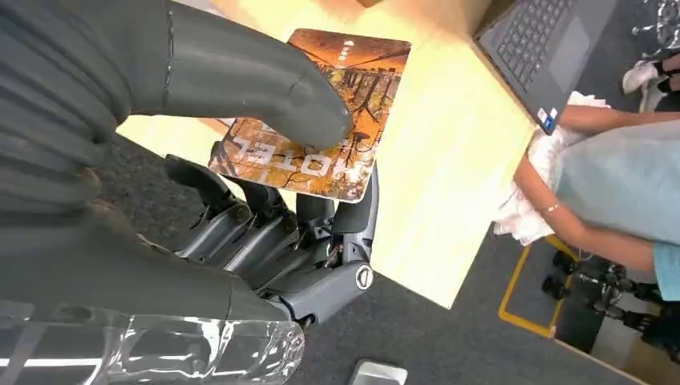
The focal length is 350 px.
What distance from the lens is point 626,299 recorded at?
2.104m

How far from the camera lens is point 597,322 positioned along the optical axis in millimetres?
2420

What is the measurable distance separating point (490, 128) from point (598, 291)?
2.200 m

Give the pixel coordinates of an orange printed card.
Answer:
(371, 103)

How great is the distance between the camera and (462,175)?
21.19 inches

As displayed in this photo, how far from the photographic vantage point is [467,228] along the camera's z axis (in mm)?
562

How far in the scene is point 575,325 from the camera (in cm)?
227.4

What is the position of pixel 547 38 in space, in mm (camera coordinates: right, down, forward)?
(338, -257, 562)

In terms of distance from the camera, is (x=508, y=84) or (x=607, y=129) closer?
(x=508, y=84)

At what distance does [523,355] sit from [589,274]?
2.034 ft

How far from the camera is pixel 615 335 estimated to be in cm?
230.9

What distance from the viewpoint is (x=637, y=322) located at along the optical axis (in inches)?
69.85

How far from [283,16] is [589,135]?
864mm

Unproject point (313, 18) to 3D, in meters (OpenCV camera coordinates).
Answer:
(-0.031, -0.201, 0.394)

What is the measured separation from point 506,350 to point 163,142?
7.119 feet

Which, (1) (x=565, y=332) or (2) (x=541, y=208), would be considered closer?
(2) (x=541, y=208)

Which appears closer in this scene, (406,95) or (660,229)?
(406,95)

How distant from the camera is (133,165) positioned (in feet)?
3.200
